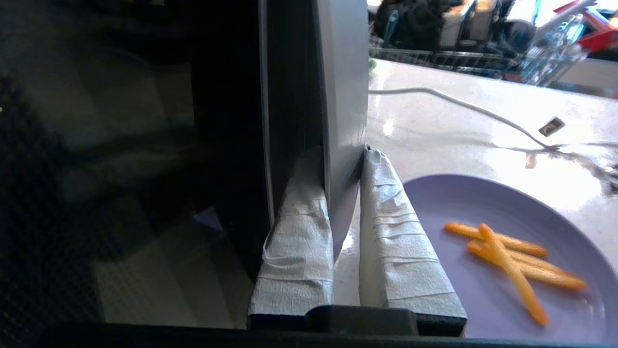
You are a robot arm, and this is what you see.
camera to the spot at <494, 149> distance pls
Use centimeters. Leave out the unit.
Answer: 42
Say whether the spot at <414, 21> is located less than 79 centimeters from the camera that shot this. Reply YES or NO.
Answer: NO
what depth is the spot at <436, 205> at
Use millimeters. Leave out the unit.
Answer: 336
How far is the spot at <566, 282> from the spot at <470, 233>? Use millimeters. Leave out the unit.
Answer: 83
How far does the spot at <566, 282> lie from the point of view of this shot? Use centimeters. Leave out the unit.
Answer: 26
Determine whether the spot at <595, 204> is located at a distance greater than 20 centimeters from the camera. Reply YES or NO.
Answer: YES
